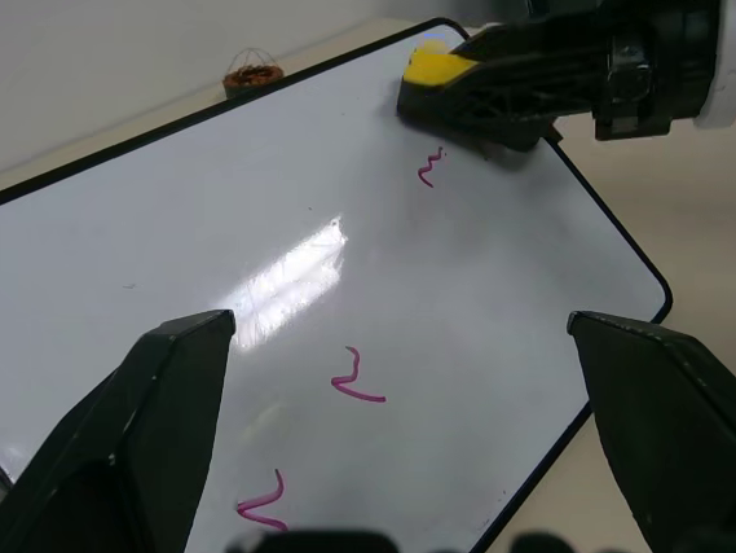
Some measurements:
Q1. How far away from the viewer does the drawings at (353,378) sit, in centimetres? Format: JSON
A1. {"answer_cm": 19.1}

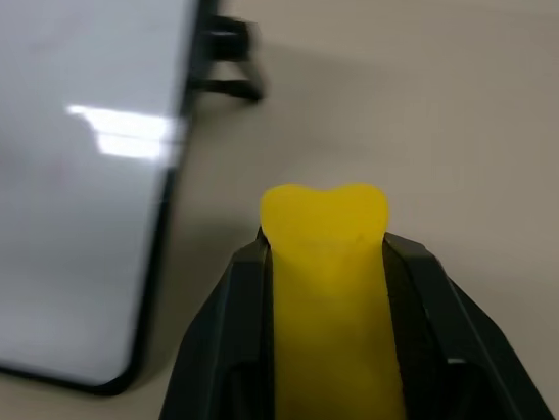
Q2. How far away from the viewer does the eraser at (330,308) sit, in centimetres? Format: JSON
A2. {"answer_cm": 8.6}

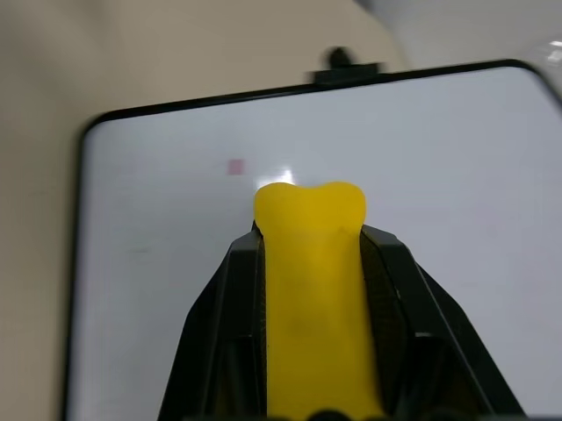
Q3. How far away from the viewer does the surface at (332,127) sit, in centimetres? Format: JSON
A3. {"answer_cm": 13.8}

